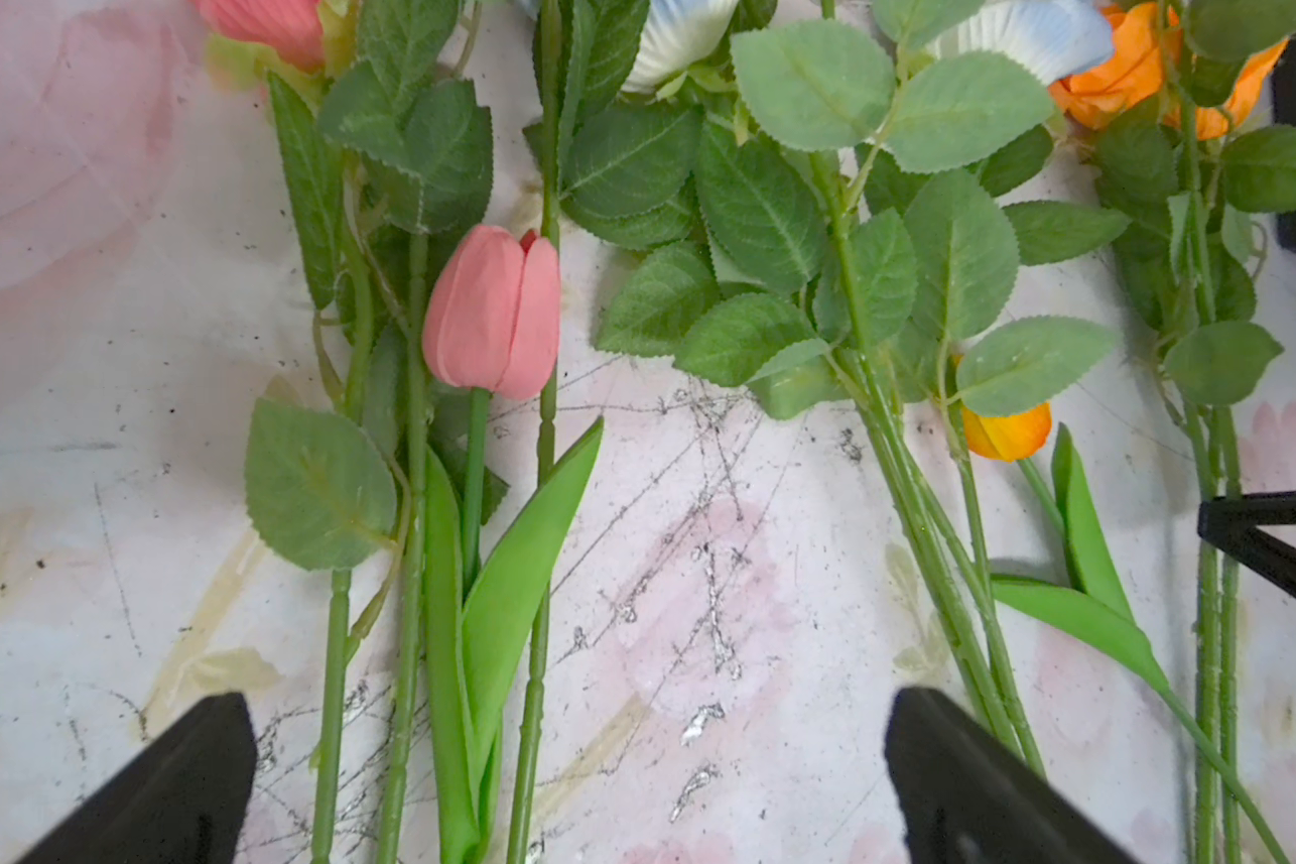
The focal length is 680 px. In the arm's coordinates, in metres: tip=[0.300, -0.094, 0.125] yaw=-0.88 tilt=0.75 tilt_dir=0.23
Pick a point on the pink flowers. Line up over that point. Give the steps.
Pink flowers: pixel (495, 316)
Where the gripper would land: (434, 617)
Gap right in the picture: about 0.008 m
Gap up in the picture: about 0.073 m
Picture right, in the arm's axes = (cos(yaw), sin(yaw)) = (cos(-0.88), sin(-0.88)) = (0.637, -0.771)
Picture up, in the arm's axes = (-sin(yaw), cos(yaw)) = (0.771, 0.637)
Move = gap right * picture right + gap up * picture up = 0.008 * (0.637, -0.771) + 0.073 * (0.771, 0.637) = (0.061, 0.040) m
Target = tip + move = (0.300, -0.094) + (0.061, 0.040) = (0.361, -0.054) m
Distance to move = sqrt(0.061^2 + 0.040^2) = 0.073 m
Lined up before moving (within 0.02 m)? 0.073 >= 0.02, so no
